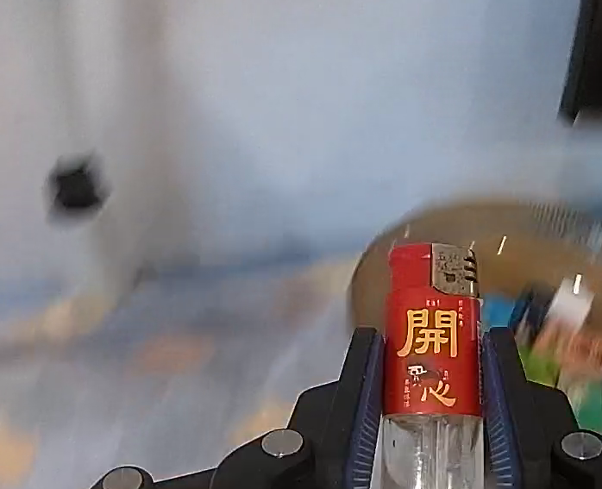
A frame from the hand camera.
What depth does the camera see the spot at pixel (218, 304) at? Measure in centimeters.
Estimated at 37.6 centimeters.
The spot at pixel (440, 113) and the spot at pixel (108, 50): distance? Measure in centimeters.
Estimated: 27.1 centimeters.
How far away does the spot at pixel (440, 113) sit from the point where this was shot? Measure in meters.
0.424 meters or so.
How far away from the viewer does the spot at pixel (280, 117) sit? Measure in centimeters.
The camera is 40.0 centimeters from the spot at pixel (280, 117).
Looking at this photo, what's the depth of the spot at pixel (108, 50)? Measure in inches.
Roughly 13.5 inches from the viewpoint.
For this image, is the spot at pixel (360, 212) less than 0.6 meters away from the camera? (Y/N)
Y
